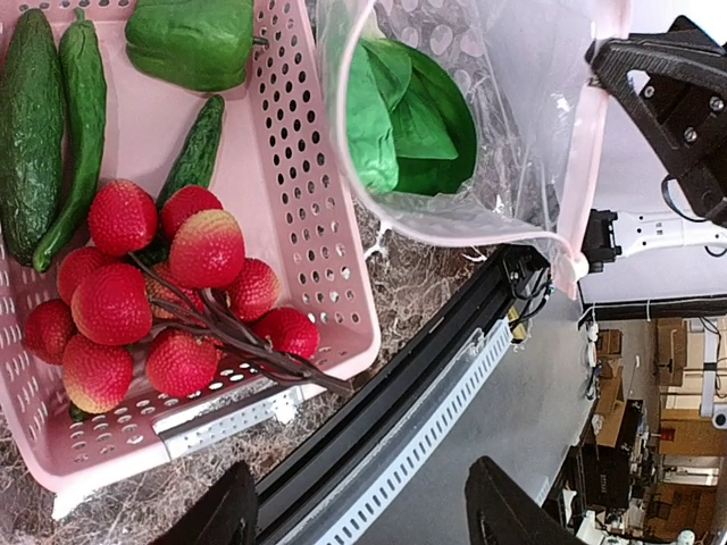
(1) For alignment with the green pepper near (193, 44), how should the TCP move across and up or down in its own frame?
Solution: left: 10.2 cm, up: 13.5 cm
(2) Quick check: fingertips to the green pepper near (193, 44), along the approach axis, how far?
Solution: 17.5 cm
